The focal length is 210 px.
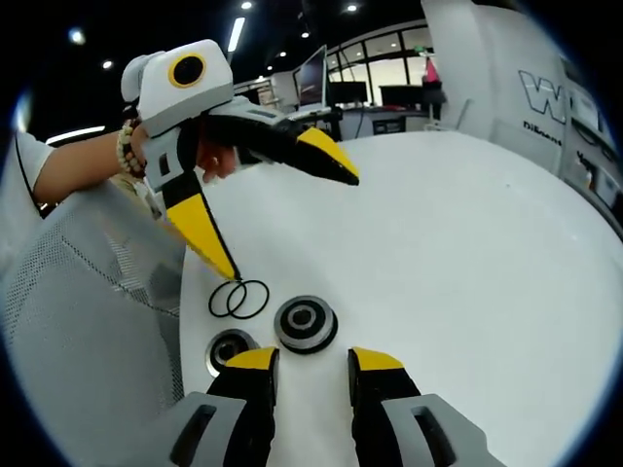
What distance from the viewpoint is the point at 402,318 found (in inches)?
5.60

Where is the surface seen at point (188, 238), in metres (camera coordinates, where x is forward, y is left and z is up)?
(0.087, 0.061, 0.004)

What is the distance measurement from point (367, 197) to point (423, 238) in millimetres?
114

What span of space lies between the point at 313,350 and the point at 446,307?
11.1 centimetres

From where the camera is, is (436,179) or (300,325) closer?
(300,325)

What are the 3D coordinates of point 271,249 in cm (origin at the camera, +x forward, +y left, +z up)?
(23.2, 4.9, -0.4)

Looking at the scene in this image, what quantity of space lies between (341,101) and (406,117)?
846 mm

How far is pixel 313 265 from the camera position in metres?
0.203

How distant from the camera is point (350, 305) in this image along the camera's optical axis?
6.30 inches

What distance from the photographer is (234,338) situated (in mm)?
130

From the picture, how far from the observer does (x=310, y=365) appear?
0.127 metres

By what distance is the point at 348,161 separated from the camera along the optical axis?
122mm

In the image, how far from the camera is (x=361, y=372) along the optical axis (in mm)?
72

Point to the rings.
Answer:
(238,299)

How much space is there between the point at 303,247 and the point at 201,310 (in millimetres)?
128

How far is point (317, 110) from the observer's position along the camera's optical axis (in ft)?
1.769

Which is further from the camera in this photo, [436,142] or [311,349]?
[436,142]

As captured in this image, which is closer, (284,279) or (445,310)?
(445,310)
